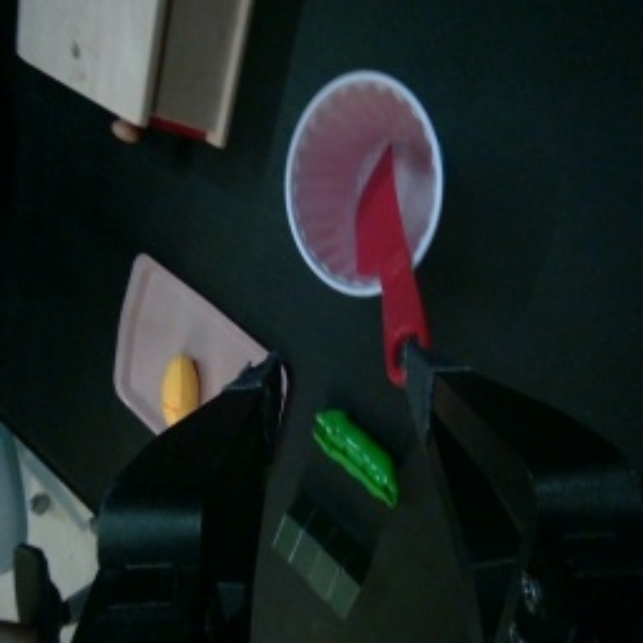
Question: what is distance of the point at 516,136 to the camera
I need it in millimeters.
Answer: It's 295 mm away.

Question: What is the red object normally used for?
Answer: Cutting food

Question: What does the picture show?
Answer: A robot gripper is over a dark surface with a red toy knife in a white bowl, a pink tray holding a yellow toy, a green toy vegetable and a wooden drawer.

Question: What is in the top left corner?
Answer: It is a light wooden box with an open drawer.

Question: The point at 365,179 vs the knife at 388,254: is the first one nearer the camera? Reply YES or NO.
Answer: NO

